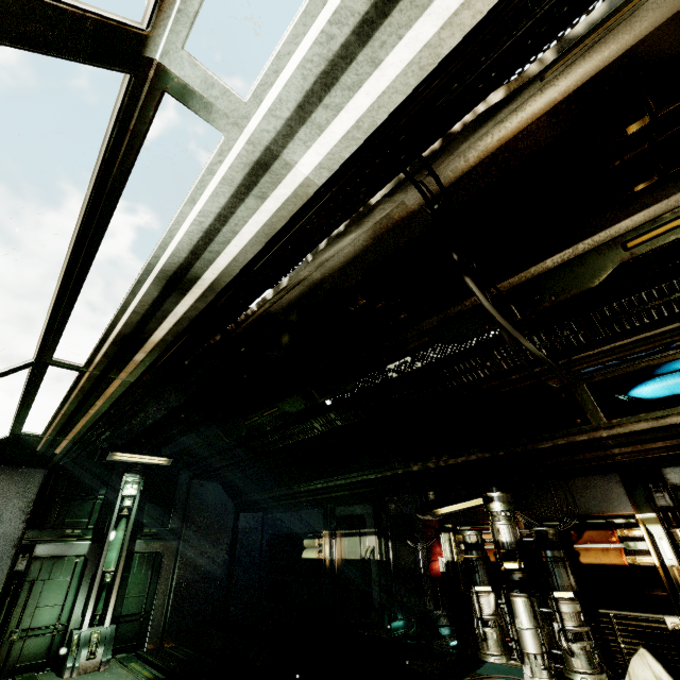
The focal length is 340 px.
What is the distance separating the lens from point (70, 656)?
283 inches

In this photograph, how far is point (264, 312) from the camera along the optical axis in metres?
4.14

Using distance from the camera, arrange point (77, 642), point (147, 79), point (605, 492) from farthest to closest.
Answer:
point (77, 642) > point (605, 492) > point (147, 79)

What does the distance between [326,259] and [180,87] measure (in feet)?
6.37

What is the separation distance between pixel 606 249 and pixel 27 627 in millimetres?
12518

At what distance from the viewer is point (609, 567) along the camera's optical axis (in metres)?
5.17

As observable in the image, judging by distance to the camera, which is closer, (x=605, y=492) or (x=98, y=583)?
(x=605, y=492)

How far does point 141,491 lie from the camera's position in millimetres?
9797

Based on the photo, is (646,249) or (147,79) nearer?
(147,79)

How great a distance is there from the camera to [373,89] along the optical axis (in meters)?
1.54

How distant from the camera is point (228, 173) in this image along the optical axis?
1.87 meters

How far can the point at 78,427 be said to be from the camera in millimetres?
5758

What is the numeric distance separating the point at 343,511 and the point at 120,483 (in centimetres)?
610

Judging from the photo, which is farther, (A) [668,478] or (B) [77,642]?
(B) [77,642]

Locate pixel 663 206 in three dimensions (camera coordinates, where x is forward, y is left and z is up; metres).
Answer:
(2.94, -2.80, 1.15)

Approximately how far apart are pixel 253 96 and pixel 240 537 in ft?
41.1

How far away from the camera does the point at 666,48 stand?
85.7 inches

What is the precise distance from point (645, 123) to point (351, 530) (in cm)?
940

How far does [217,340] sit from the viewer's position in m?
4.27

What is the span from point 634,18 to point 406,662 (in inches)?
326

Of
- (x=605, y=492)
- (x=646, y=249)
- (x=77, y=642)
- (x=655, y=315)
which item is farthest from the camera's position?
(x=77, y=642)

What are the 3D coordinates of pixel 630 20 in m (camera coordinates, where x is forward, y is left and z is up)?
(1.86, -1.59, 1.75)

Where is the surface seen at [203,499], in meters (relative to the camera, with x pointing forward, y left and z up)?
(10.80, 4.34, -5.08)
